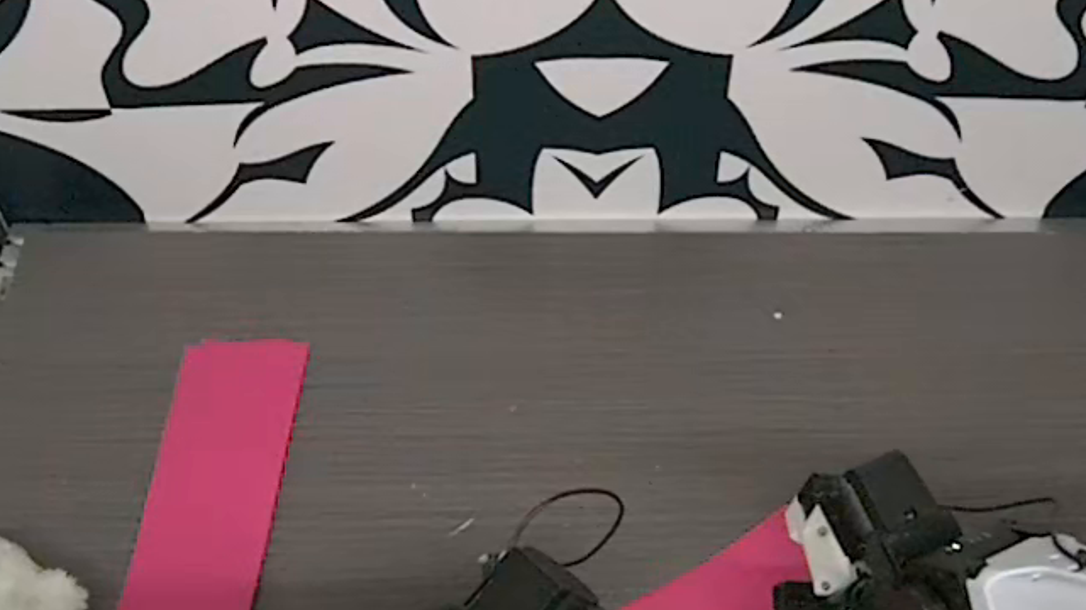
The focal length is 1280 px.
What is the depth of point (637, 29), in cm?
110.6
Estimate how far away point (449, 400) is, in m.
1.096
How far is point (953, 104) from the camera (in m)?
1.172
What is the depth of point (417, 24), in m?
1.104
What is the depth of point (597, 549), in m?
0.812
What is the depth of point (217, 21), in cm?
109.9
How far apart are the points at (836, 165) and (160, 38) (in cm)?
62.7
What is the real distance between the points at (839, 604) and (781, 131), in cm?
51.6
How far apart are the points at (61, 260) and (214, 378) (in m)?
0.241
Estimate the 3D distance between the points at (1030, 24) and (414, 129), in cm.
54.9
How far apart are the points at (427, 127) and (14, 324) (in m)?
0.426
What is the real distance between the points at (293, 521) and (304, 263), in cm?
30.1
